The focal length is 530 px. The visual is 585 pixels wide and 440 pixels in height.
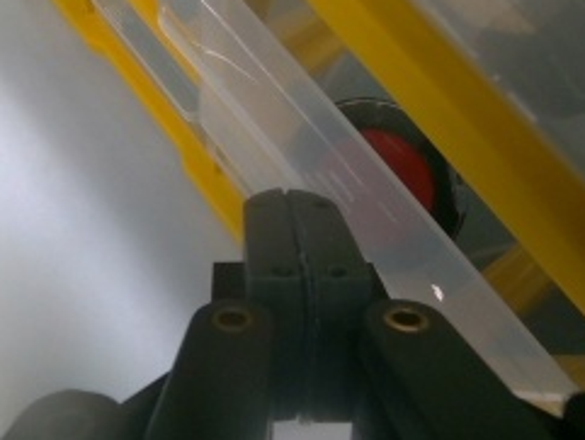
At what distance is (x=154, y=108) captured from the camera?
0.287 meters

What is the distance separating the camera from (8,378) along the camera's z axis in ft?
0.852

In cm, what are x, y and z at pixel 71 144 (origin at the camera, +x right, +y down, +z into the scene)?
(-12.8, -4.4, 29.3)

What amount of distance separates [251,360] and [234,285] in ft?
0.084

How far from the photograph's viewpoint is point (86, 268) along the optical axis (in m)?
0.279

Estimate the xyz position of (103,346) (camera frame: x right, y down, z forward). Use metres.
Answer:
(-0.100, 0.066, 0.271)

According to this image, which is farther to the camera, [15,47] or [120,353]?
[15,47]

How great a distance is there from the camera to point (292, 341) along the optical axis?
0.273 ft

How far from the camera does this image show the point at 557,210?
9.0cm

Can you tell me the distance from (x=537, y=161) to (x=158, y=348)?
0.229m

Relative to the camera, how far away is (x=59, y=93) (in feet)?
0.980

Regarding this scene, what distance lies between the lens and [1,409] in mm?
256

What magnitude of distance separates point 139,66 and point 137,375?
0.166 metres

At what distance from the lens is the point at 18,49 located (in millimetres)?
301

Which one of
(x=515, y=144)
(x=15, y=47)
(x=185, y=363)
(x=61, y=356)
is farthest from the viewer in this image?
(x=15, y=47)

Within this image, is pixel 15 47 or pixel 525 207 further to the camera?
pixel 15 47

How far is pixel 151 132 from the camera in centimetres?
30.2

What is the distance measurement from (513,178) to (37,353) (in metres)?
0.254

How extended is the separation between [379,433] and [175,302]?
22.3 centimetres

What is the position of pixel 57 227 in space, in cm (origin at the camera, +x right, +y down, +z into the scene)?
(-13.1, 0.4, 28.1)

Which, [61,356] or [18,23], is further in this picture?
[18,23]

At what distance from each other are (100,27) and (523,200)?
26.6cm

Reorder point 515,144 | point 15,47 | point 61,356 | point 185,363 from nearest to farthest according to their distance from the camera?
point 185,363 → point 515,144 → point 61,356 → point 15,47
